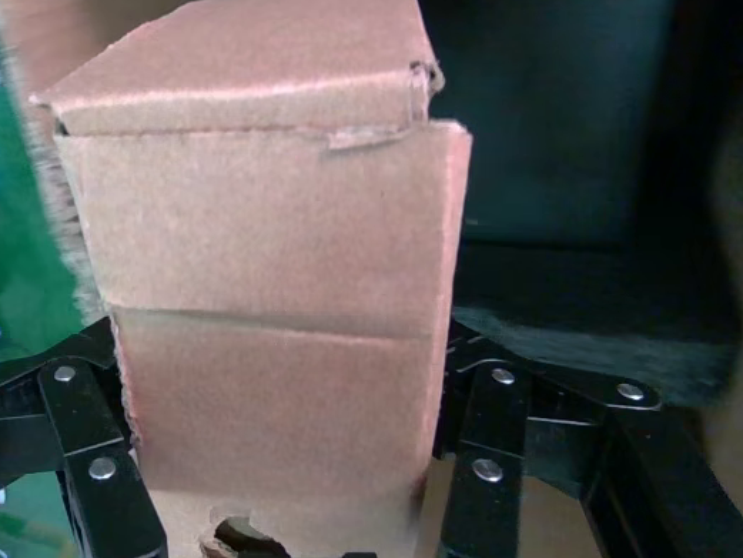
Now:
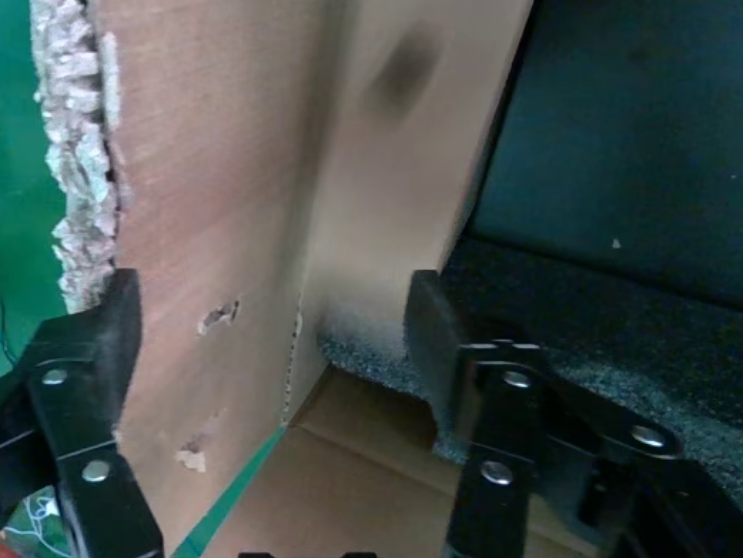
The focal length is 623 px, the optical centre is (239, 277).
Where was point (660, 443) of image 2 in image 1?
on the gripper
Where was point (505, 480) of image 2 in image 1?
on the gripper
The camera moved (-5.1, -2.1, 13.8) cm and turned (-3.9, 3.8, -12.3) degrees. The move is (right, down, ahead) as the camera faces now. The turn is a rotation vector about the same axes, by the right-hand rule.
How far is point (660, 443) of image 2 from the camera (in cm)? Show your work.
Same point in image 1: it moves with the camera, so can't triangulate
Estimated depth ≈ 10.5 cm
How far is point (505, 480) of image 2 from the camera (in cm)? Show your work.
Same point in image 1: it moves with the camera, so can't triangulate
Estimated depth ≈ 9.5 cm
